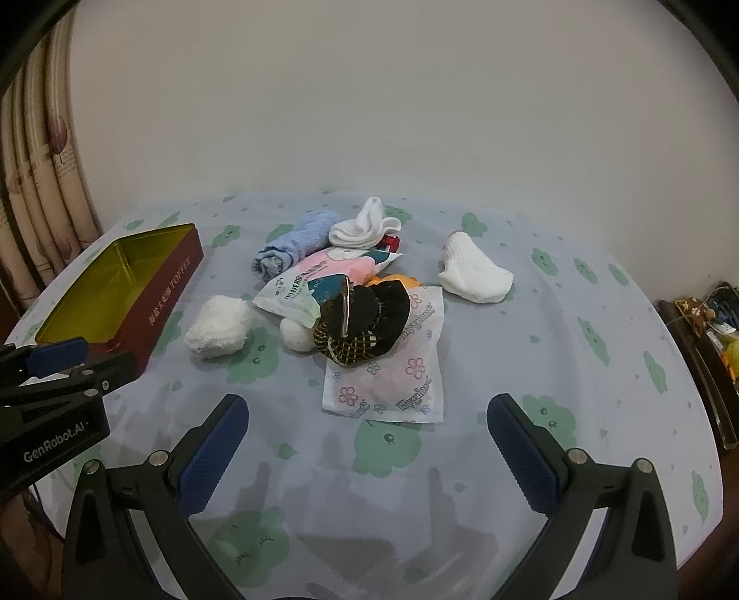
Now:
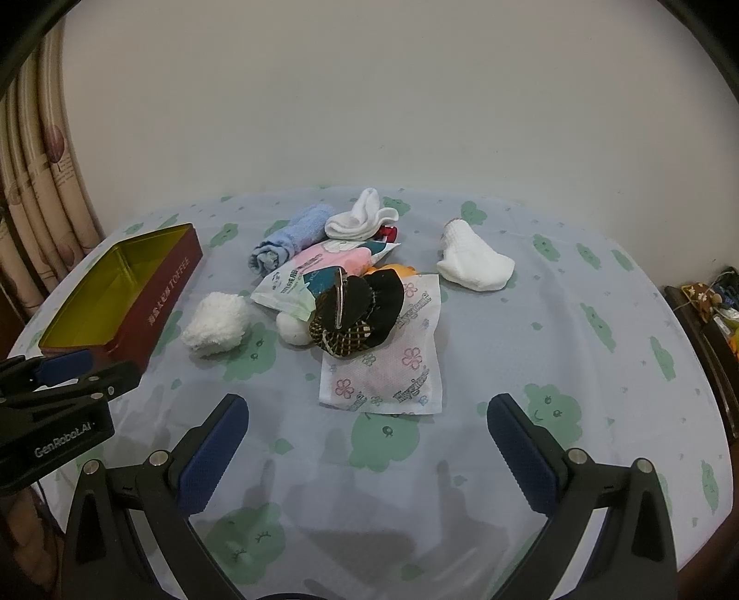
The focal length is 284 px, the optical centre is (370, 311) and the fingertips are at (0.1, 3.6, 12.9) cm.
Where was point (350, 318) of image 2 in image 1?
[357, 327]
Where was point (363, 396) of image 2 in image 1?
[366, 403]
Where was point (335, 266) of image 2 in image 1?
[339, 274]
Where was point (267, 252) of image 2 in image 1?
[271, 257]
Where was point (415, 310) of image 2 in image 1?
[419, 321]
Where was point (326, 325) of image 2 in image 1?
[332, 333]
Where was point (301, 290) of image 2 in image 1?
[305, 296]
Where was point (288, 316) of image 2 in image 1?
[292, 322]
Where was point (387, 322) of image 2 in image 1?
[393, 332]
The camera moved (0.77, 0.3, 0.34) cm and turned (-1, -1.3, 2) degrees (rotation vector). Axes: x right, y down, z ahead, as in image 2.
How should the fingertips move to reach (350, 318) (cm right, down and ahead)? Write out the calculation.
Same point in image 1: (357, 327)
Lens distortion: small
Corrected for the turn = (357, 327) rotated by (1, 1.3, -2) degrees = (364, 322)
Shift in x = 364 − 350 = 14 px
Pixels from centre = 364 − 370 = -6 px
Depth = (focal length × move right − pixels from centre × move ahead) / shift = (284 × 0.77 − (-6) × 0.34) / 14 = (218.68 − (-2.04)) / 14 = 220.72 / 14 = 15.8 cm
Right of the camera = (x − centre x) × depth / focal length = (350 − 370) × 15.8 / 284 = -1.1 cm
Down from the camera = (y − centre y) × depth / focal length = (318 − 311) × 15.8 / 284 = 0.4 cm
Offset = (right, down, depth) − fingertips = (-1.1, 0.4, 15.8) − (0.1, 3.6, 12.9) = (-1.2, -3.2, 2.9) cm
Between the fingers? no
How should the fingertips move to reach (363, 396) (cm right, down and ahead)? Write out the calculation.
Same point in image 1: (366, 403)
Lens distortion: small
Corrected for the turn = (366, 403) rotated by (1, 1.3, -2) degrees = (376, 398)
Shift in x = 376 − 363 = 13 px
Pixels from centre = 376 − 370 = 6 px
Depth = (focal length × move right − pixels from centre × move ahead) / shift = (284 × 0.77 − 6 × 0.34) / 13 = (218.68 − 2.04) / 13 = 216.64 / 13 = 16.7 cm
Right of the camera ≈ -0.4 cm
Down from the camera ≈ 5.2 cm
Offset = (right, down, depth) − fingertips = (-0.4, 5.2, 16.7) − (0.1, 3.6, 12.9) = (-0.5, 1.6, 3.8) cm
Between the fingers? no
